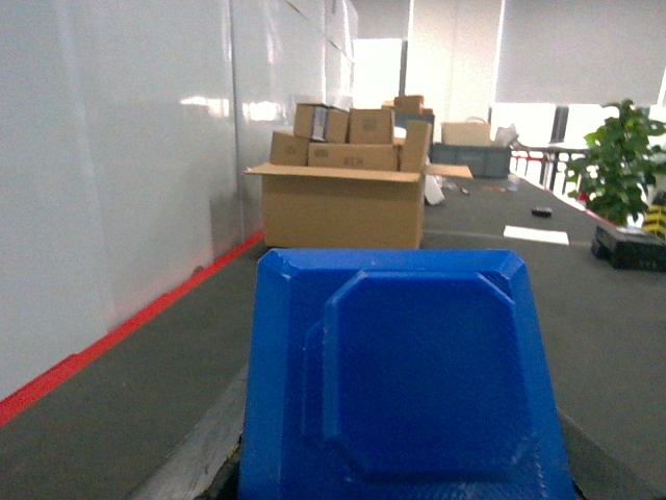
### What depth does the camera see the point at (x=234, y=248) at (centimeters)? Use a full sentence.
From where the picture was taken, the point at (x=234, y=248) is about 130 centimeters away.

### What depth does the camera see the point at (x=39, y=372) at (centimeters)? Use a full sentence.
From where the picture was taken, the point at (x=39, y=372) is about 66 centimeters away.

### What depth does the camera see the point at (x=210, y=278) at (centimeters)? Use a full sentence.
From where the picture was taken, the point at (x=210, y=278) is about 105 centimeters away.

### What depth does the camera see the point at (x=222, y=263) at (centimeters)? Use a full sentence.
From where the picture was taken, the point at (x=222, y=263) is about 118 centimeters away.

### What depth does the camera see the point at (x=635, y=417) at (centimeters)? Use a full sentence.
From where the picture was taken, the point at (x=635, y=417) is about 59 centimeters away.

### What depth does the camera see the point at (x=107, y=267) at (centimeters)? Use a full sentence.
From where the picture was taken, the point at (x=107, y=267) is about 79 centimeters away.

